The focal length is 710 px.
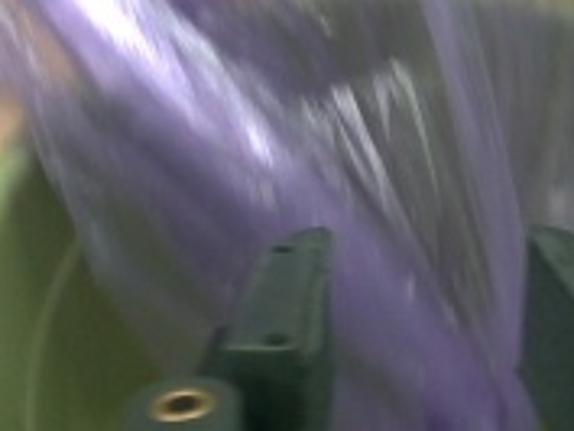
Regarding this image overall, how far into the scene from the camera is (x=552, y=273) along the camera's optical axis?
0.279 ft

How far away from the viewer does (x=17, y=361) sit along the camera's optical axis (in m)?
0.128

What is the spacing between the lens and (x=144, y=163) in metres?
0.120

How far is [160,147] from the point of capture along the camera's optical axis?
4.63 inches

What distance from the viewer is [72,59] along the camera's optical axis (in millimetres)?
116

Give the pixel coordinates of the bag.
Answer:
(329, 85)

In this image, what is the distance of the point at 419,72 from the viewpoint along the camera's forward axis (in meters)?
0.139

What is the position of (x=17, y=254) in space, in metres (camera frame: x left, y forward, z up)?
(0.048, 0.134, -0.007)

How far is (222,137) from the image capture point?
11.6 cm

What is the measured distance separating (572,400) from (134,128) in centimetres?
7.8

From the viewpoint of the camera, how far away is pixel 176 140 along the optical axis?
11.6 centimetres

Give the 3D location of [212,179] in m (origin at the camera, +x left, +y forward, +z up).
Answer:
(0.012, 0.117, 0.006)
